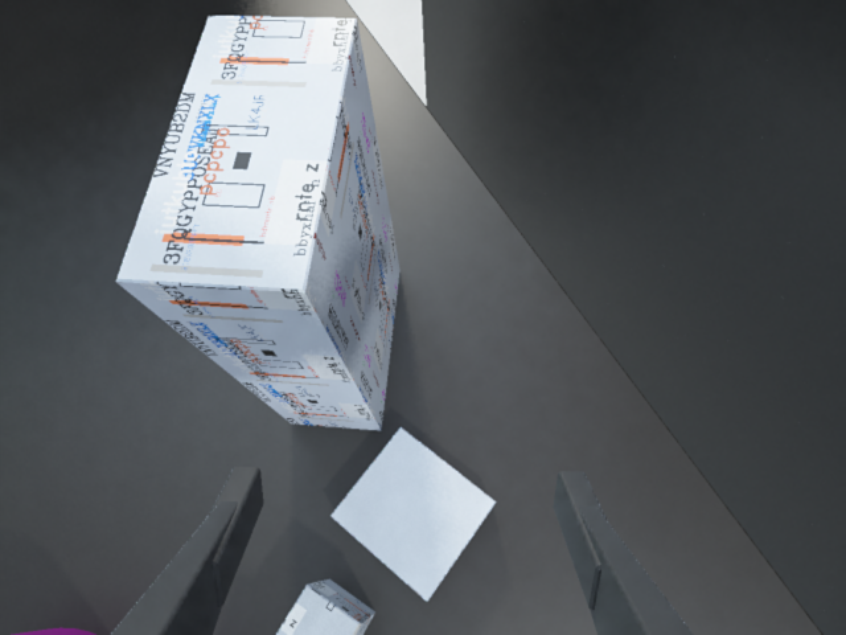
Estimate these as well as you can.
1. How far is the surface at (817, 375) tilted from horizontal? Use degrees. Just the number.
90
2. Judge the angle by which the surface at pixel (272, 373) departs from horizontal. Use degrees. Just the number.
90
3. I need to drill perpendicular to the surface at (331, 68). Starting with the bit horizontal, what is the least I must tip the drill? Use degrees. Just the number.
90
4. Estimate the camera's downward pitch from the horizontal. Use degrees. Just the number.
66
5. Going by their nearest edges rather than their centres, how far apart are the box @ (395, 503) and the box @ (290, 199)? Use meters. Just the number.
0.014
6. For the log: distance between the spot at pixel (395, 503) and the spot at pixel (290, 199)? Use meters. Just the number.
0.209
